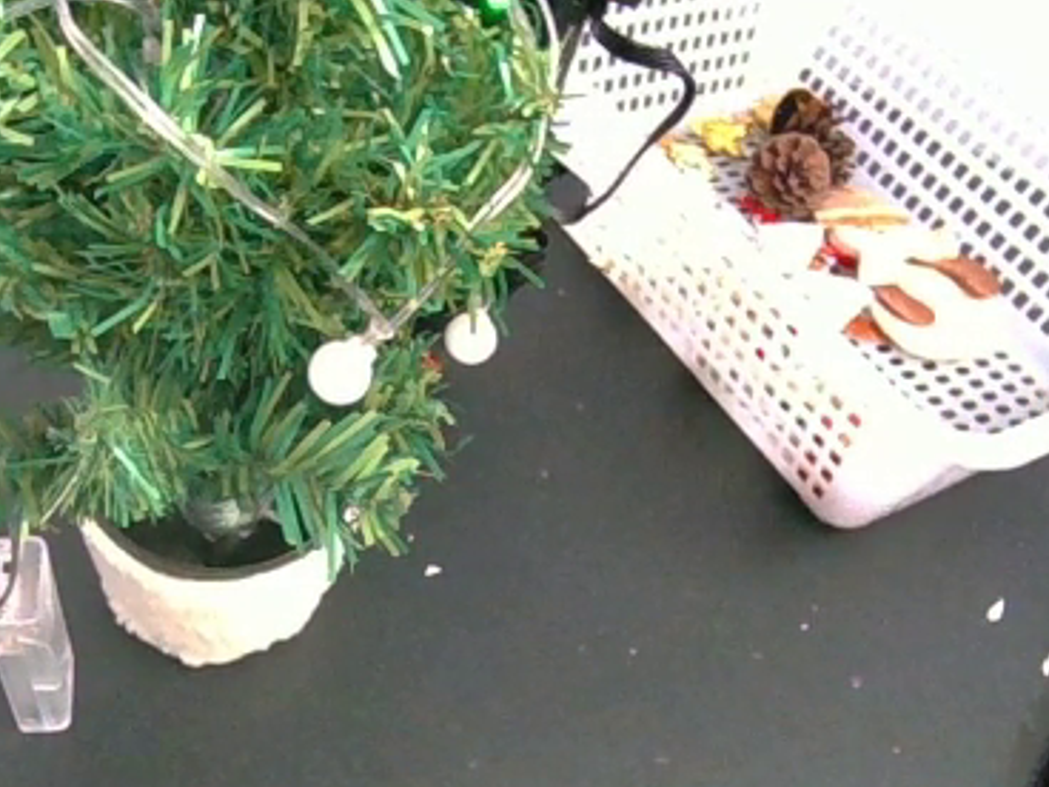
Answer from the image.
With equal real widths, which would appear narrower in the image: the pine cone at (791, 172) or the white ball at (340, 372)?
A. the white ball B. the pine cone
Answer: B. the pine cone
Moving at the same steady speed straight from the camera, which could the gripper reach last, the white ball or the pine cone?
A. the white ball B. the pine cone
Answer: B. the pine cone
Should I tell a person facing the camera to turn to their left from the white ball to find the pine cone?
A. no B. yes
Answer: B. yes
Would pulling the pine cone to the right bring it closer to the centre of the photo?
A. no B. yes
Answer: A. no
